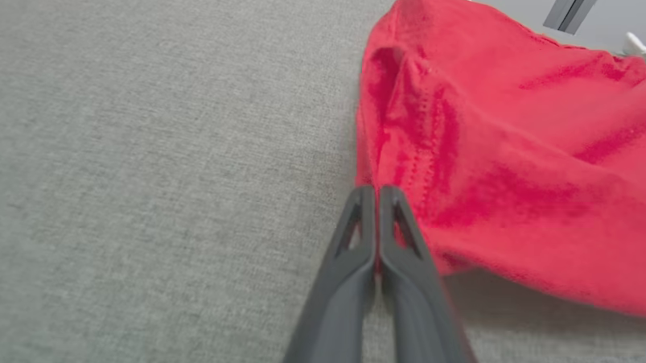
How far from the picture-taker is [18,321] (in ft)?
0.43

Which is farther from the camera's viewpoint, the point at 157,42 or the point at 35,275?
the point at 157,42

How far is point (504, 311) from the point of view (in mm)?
144

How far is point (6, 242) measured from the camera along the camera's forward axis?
14.5cm

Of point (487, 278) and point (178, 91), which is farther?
point (178, 91)

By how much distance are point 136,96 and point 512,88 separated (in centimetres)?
19.8

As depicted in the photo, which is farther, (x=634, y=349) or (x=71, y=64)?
(x=71, y=64)

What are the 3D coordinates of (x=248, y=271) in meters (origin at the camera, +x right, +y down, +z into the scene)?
(-0.025, 0.031, 0.144)

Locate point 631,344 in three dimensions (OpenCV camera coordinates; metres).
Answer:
(0.122, 0.066, 0.139)

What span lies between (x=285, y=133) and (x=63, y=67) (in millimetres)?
114

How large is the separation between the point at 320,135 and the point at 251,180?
4.2 cm

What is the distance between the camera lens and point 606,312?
0.482ft

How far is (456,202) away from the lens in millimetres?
145

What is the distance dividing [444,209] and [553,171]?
0.157 feet

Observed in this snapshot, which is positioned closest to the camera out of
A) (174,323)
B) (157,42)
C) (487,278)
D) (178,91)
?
(174,323)

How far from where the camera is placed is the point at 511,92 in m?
0.21

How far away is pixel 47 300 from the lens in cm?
13.4

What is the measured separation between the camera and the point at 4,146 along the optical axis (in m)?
0.17

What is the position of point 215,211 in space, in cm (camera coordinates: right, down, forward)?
(-4.0, 1.1, 15.8)

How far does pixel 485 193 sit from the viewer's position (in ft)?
0.48

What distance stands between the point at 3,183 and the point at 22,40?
0.341ft

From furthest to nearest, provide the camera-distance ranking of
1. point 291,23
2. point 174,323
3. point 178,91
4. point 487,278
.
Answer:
point 291,23 > point 178,91 > point 487,278 > point 174,323

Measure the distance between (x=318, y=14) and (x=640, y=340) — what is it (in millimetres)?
266
